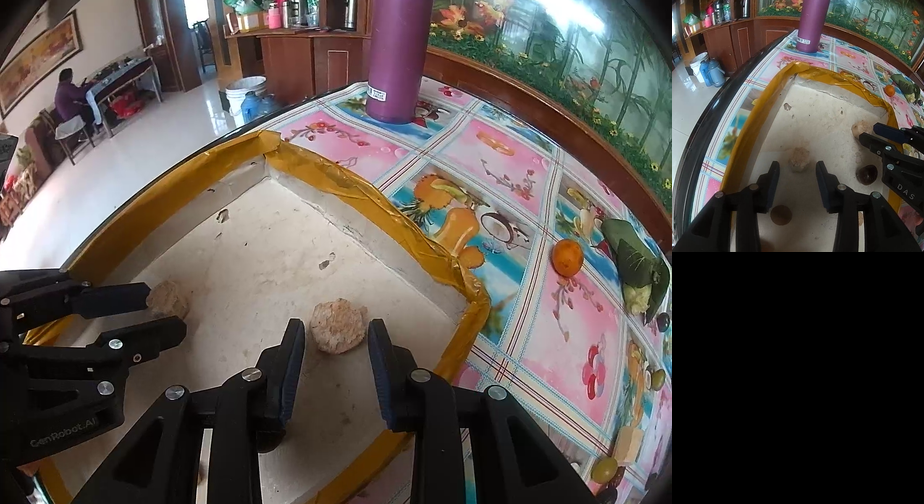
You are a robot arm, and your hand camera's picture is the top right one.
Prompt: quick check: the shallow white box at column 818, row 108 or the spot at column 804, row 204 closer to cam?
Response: spot at column 804, row 204

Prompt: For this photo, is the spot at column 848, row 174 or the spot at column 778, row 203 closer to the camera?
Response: spot at column 778, row 203

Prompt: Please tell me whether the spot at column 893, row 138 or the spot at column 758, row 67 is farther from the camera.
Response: spot at column 758, row 67

